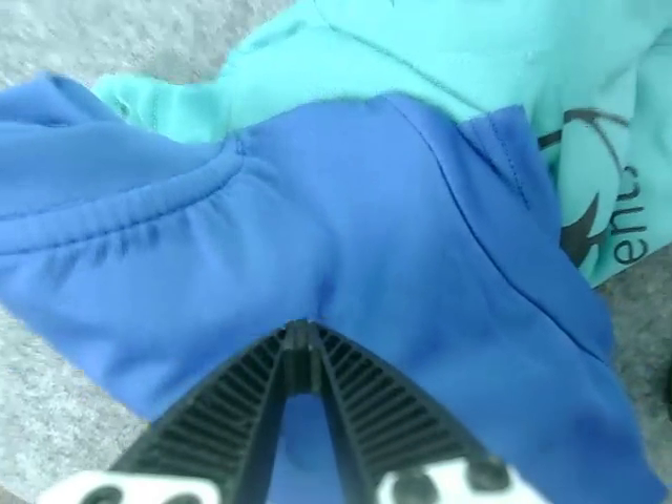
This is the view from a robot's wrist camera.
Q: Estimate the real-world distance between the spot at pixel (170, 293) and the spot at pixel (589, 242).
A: 0.154 metres
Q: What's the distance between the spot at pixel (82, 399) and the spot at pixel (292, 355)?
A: 0.177 metres
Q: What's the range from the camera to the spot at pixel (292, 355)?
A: 0.115 metres
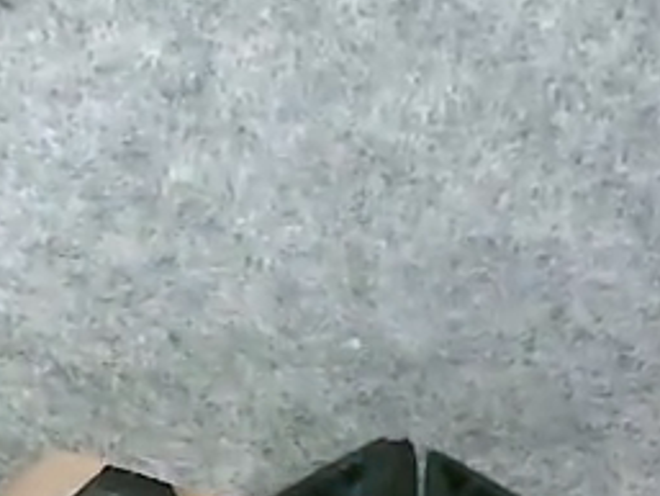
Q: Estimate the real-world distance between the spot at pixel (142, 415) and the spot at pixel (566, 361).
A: 0.083 metres
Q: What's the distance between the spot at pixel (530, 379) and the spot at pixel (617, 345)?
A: 0.018 metres
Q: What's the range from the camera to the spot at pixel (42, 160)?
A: 0.210 metres
